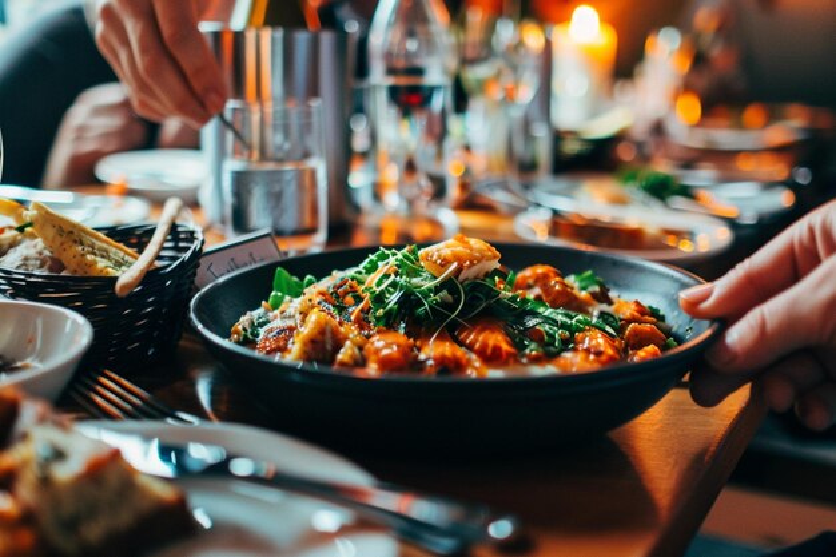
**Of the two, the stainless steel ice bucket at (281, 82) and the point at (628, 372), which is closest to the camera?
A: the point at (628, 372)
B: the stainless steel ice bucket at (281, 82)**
A

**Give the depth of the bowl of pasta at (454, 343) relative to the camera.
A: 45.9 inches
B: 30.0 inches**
B

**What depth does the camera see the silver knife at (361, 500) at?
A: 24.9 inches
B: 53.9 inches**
A

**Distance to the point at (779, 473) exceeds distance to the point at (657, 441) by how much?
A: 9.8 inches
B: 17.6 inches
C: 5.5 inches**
B

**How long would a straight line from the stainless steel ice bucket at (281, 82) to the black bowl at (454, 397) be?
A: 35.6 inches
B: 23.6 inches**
B

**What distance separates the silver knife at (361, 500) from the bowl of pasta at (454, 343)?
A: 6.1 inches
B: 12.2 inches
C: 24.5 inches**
A

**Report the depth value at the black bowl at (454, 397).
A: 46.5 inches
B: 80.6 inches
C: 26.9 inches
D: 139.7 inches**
C

